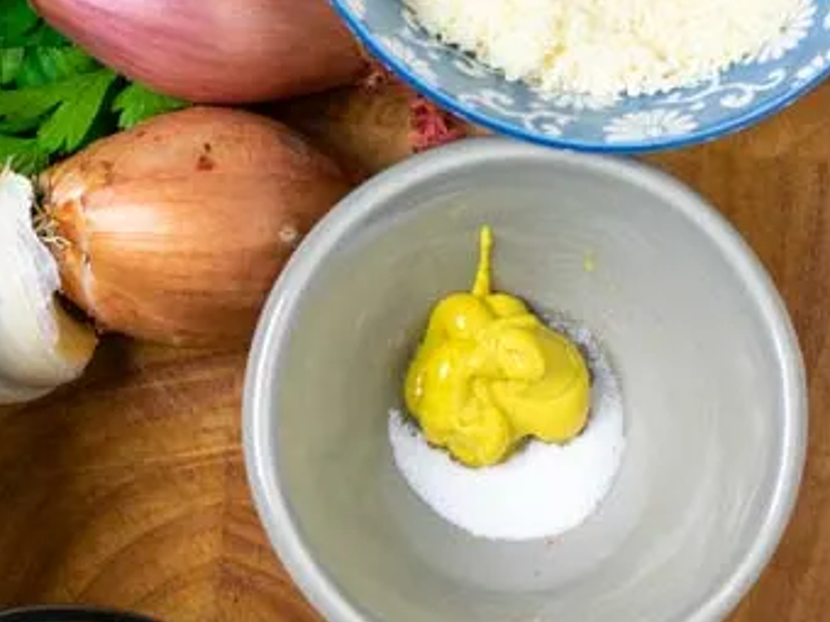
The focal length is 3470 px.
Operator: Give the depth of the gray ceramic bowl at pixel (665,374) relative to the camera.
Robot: approximately 64.2 centimetres
